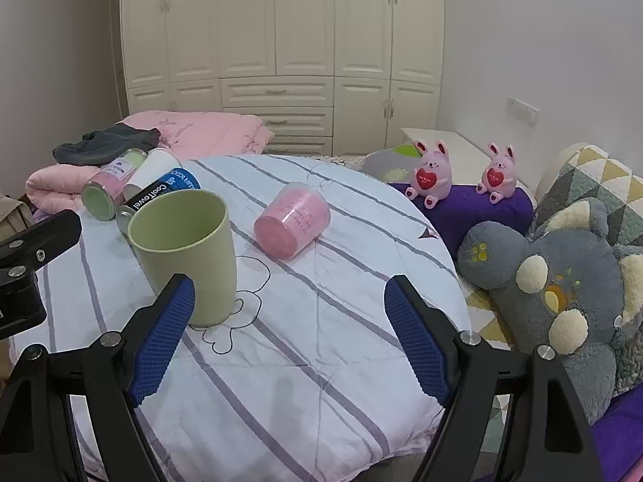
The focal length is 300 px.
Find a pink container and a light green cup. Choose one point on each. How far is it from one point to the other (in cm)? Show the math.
Pink container: at (297, 216), depth ≈ 30.6 cm
Light green cup: at (181, 233), depth ≈ 24.9 cm
Difference across the image ≈ 10.3 cm
Depth difference = 30.6 − 24.9 = 5.7 cm
Total distance = √(difference across the image² + depth difference²) = √(10.3² + 5.7²) = 11.8 cm
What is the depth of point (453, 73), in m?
1.62
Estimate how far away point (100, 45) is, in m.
2.66
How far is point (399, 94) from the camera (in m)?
1.90
